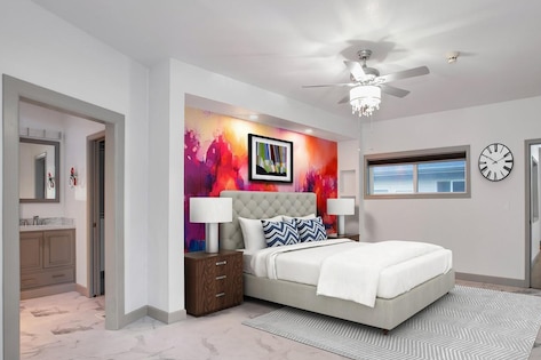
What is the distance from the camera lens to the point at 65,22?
10.3ft

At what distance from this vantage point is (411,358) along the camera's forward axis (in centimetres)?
267

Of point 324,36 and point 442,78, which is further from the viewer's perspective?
point 442,78

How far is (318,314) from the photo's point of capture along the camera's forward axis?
3798mm

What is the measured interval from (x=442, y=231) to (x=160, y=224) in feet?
14.3

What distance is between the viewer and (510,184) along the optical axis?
197 inches

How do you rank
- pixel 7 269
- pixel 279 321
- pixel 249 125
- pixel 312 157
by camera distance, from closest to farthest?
pixel 7 269 → pixel 279 321 → pixel 249 125 → pixel 312 157

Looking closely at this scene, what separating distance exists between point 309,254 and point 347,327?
3.05 ft

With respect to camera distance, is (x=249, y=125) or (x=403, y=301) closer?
(x=403, y=301)

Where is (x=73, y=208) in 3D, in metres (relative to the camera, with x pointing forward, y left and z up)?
(5.19, 2.73, -0.41)

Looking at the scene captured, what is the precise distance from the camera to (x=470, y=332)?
10.3ft

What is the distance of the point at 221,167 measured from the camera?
16.2 feet

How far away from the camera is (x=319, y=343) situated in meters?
3.02

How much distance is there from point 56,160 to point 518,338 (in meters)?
6.07

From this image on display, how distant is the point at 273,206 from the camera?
541 cm

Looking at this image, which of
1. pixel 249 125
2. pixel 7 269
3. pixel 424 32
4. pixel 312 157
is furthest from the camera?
pixel 312 157

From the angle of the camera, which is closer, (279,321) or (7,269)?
(7,269)

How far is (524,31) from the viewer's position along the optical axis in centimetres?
302

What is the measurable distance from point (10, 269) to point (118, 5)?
81.0 inches

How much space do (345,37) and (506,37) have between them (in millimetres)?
1441

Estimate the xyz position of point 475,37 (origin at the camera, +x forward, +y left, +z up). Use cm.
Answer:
(314, -184, 128)

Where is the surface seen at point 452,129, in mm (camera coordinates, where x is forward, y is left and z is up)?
(5590, -2928, 804)

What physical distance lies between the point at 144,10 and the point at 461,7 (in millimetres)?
2418
